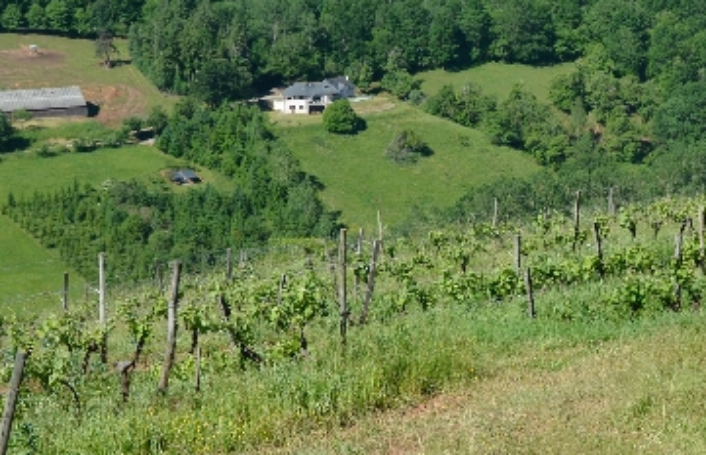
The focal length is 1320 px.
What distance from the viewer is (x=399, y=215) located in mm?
78931

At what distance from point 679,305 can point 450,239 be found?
1492 centimetres

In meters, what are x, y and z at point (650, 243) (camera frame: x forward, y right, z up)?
(23.92, 5.46, -0.29)

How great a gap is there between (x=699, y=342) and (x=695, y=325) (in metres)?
1.64

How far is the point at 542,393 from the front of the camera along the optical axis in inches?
489

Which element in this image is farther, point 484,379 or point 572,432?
point 484,379

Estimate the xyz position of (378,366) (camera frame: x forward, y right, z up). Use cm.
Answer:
(1334, 27, -139)

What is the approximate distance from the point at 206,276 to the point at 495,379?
19.7 metres

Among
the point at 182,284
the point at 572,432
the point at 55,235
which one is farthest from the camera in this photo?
the point at 55,235

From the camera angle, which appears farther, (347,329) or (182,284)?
(182,284)

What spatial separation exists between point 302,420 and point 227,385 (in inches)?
59.6

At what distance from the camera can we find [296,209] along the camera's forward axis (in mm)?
77149

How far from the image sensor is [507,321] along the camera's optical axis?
16.5m

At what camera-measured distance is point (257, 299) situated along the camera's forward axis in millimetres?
19604

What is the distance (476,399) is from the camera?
12821mm

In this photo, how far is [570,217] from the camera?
3600 cm

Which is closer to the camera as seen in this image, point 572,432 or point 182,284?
point 572,432

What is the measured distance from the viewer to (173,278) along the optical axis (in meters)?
14.8

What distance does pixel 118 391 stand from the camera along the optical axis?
15253mm

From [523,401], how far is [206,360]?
5234 mm

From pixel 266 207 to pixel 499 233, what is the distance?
47.6 metres

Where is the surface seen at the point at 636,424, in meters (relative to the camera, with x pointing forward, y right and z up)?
(10.85, 2.35, -1.64)

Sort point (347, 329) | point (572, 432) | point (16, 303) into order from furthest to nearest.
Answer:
1. point (16, 303)
2. point (347, 329)
3. point (572, 432)
